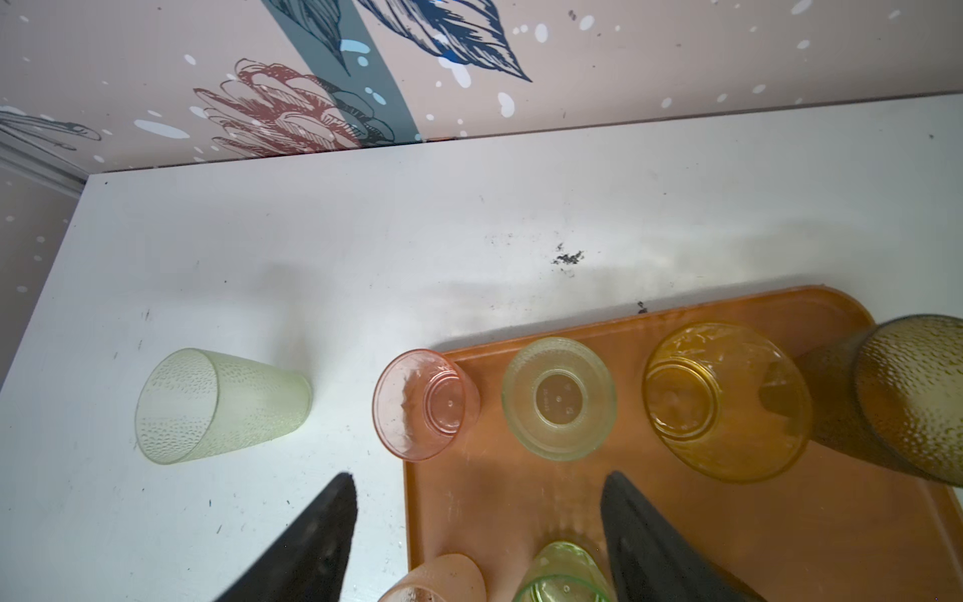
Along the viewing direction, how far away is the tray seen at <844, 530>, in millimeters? 232 millimeters
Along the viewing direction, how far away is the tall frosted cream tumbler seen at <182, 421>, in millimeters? 290 millimeters
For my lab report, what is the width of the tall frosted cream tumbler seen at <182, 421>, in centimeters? 7.7 centimeters
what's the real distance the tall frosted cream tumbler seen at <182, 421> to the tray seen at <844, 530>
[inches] 20.2 inches
